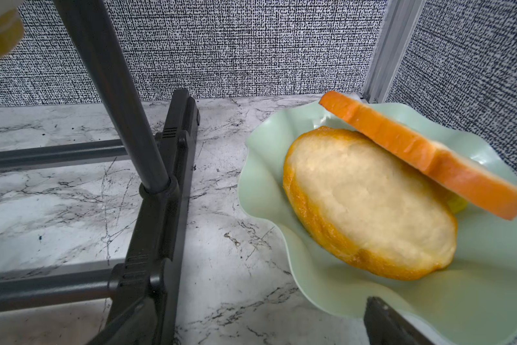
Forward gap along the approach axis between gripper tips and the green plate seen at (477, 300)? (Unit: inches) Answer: 0.8 inches.
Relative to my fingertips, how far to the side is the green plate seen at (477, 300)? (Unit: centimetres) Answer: Around 12.0 centimetres to the right.
